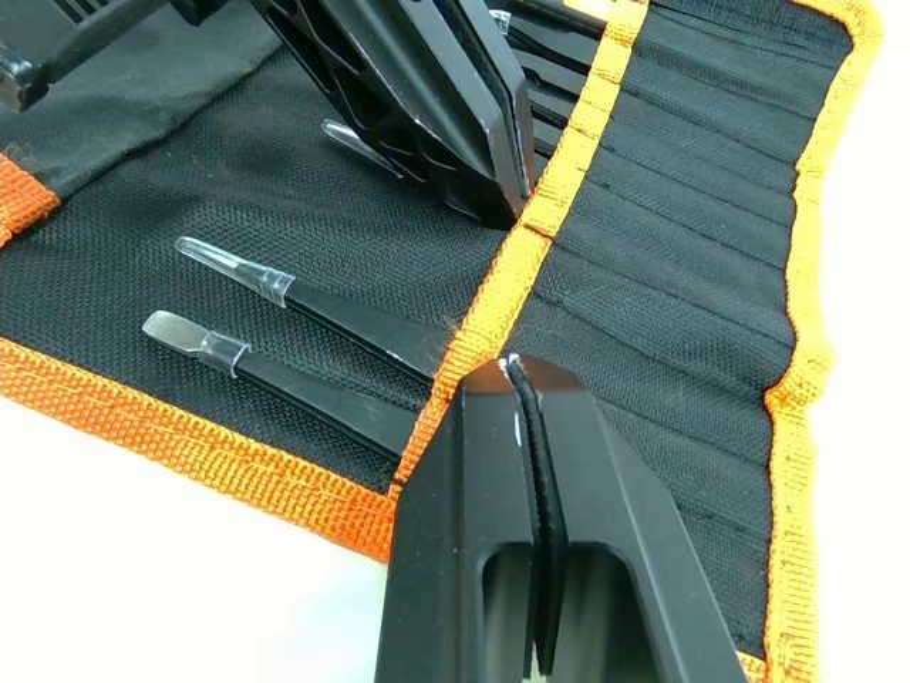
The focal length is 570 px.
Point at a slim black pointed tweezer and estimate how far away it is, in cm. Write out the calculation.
Position in the image: (380, 426)
Opposite edges: (148, 318), (407, 438)
Span in the image = sqrt((407 - 148)^2 + (438 - 318)^2) = 285 px
Physical span ≈ 5.2 cm
Distance = focal length * physical span / span in the image = 570 * 5.2 / 285 = 10.4 cm
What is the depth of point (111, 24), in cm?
9.5
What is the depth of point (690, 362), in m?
0.113
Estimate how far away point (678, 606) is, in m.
0.054
